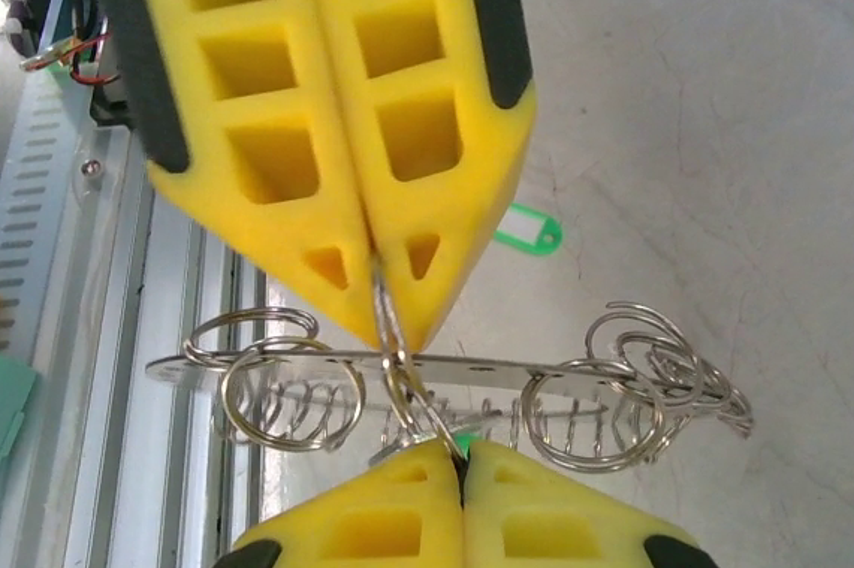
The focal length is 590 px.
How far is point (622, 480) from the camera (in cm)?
24.5
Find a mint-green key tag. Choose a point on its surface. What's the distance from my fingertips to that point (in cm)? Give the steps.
Where the fingertips would meet: pixel (460, 477), depth ≈ 9.3 cm
Mint-green key tag: pixel (525, 227), depth ≈ 29.7 cm
Ahead = object depth - fingertip depth = 29.7 - 9.3 = 20.4 cm
Right of the fingertips ≈ 3.6 cm
Down from the fingertips ≈ -4.9 cm
Distance = sqrt(ahead^2 + right^2 + down^2) = sqrt(20.4^2 + 3.6^2 + (-4.9)^2) = 21.3 cm
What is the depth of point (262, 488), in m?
0.250
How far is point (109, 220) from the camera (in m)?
0.308
